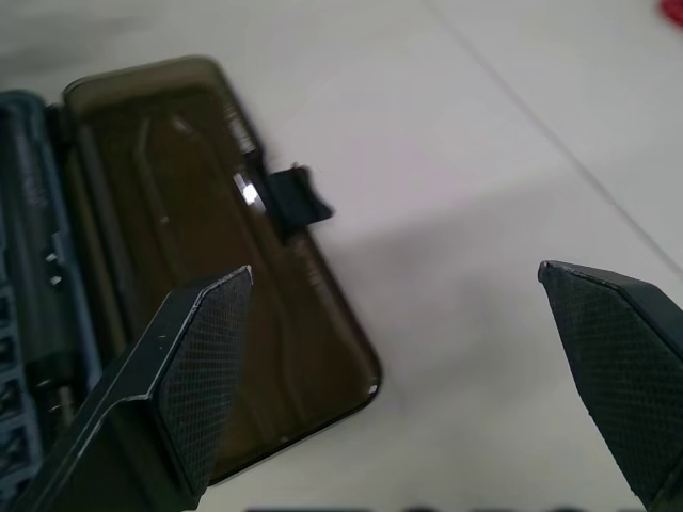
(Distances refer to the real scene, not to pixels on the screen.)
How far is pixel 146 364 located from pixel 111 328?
118mm

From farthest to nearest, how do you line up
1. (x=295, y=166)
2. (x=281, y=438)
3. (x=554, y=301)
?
(x=295, y=166)
(x=281, y=438)
(x=554, y=301)

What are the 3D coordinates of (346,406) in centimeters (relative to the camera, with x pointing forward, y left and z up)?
(15.5, -0.3, -5.6)

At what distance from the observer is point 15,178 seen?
0.173 meters

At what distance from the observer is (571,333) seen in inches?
3.53

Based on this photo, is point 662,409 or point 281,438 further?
point 281,438

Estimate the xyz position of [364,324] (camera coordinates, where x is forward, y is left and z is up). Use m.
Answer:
(0.176, -0.011, -0.029)

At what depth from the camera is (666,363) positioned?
0.062 metres

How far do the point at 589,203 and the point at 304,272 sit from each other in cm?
16.1

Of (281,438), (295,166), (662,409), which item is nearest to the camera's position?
(662,409)

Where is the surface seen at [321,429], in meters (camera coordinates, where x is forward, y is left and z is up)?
(0.149, 0.006, -0.062)

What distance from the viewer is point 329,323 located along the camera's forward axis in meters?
0.173

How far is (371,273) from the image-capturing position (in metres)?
0.188

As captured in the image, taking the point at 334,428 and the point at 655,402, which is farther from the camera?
the point at 334,428

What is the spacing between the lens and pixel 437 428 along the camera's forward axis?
0.143 meters

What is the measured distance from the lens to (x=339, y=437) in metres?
0.147

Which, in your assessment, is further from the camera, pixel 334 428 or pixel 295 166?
pixel 295 166

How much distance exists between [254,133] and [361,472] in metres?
0.164

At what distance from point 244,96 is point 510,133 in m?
0.157

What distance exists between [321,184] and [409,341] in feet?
0.295

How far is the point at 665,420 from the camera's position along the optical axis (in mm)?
62

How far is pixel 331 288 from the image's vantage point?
0.180m

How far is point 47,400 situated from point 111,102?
0.155 m
